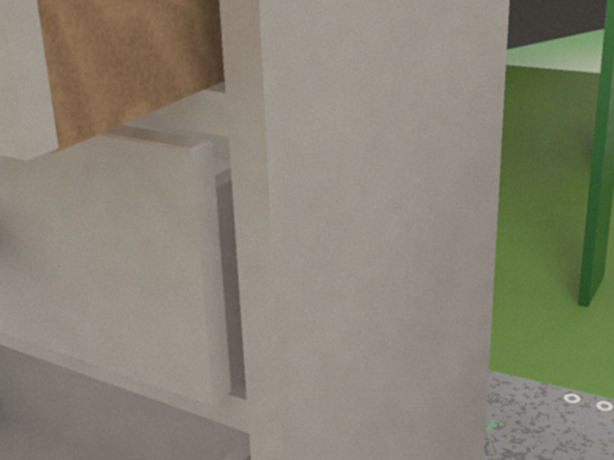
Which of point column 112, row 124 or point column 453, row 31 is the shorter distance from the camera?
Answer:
point column 112, row 124
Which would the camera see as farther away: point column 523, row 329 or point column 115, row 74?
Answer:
point column 523, row 329
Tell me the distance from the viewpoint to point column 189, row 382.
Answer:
~37.5 cm
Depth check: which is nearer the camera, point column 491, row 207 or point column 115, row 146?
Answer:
point column 115, row 146
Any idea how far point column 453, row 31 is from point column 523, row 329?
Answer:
~229.1 cm
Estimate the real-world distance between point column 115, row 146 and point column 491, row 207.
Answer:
~25.3 cm
